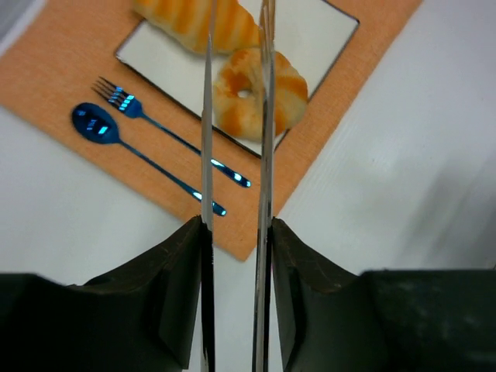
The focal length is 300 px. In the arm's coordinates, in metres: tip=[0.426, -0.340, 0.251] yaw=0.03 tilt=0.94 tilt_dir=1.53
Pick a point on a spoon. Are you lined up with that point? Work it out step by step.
Spoon: at (94, 123)
Spot straight below the gripper: (228, 213)
Error right in the picture ≈ -0.156 m
Error up in the picture ≈ 0.107 m
Picture right, in the arm's axes = (cos(yaw), sin(yaw)) = (cos(0.03), sin(0.03)) = (1.000, 0.030)
Picture up, in the arm's axes = (-sin(yaw), cos(yaw)) = (-0.030, 1.000)
Move = error right * picture right + error up * picture up = -0.156 * (1.000, 0.030) + 0.107 * (-0.030, 1.000) = (-0.159, 0.102) m
New position = tip + move = (0.426, -0.340) + (-0.159, 0.102) = (0.267, -0.238) m
Distance to move = sqrt((-0.159)^2 + 0.102^2) = 0.189 m
Lined up (within 0.02 m)? 0.189 >= 0.02, so no
